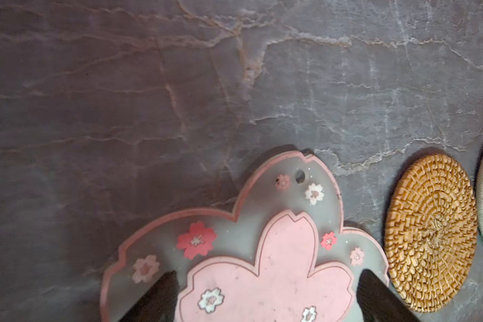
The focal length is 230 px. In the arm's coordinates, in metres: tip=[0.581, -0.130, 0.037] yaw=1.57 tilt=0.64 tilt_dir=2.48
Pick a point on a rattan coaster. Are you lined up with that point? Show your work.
Rattan coaster: at (431, 233)
Spot straight below the gripper: (247, 264)
Error right in the picture ~ 0.143 m
Error up in the picture ~ -0.004 m
Picture right, in the arm's axes = (cos(yaw), sin(yaw)) = (cos(1.57), sin(1.57)) = (0.001, 1.000)
Picture up, in the arm's axes = (-sin(yaw), cos(yaw)) = (-1.000, 0.001)
Move = error right * picture right + error up * picture up = 0.143 * (0.001, 1.000) + (-0.004) * (-1.000, 0.001) = (0.004, 0.143) m
New position = tip + move = (0.581, -0.130) + (0.004, 0.143) = (0.585, 0.013) m
Length of the move = sqrt(0.004**2 + 0.143**2) = 0.143 m
Lined up (within 0.02 m)? 0.143 >= 0.02, so no
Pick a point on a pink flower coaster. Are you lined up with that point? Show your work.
Pink flower coaster: at (273, 307)
Spot straight below the gripper: (247, 264)
Error right in the picture ~ 0.014 m
Error up in the picture ~ -0.023 m
Picture right, in the arm's axes = (cos(yaw), sin(yaw)) = (cos(1.57), sin(1.57)) = (0.001, 1.000)
Picture up, in the arm's axes = (-sin(yaw), cos(yaw)) = (-1.000, 0.001)
Move = error right * picture right + error up * picture up = 0.014 * (0.001, 1.000) + (-0.023) * (-1.000, 0.001) = (0.023, 0.014) m
New position = tip + move = (0.581, -0.130) + (0.023, 0.014) = (0.604, -0.116) m
Length of the move = sqrt(0.023**2 + 0.014**2) = 0.027 m
Lined up (within 0.02 m)? 0.027 >= 0.02, so no
